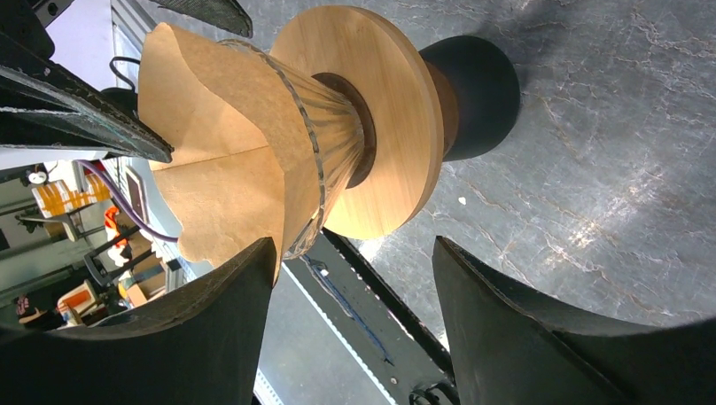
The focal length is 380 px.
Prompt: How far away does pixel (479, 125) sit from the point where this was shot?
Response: Approx. 249 mm

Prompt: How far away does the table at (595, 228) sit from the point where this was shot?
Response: Approx. 263 mm

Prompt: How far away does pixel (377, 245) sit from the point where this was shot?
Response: Approx. 423 mm

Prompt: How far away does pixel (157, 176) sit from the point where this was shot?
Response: Approx. 183 mm

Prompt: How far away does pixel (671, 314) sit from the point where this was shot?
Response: Approx. 249 mm

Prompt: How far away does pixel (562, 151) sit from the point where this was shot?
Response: Approx. 261 mm

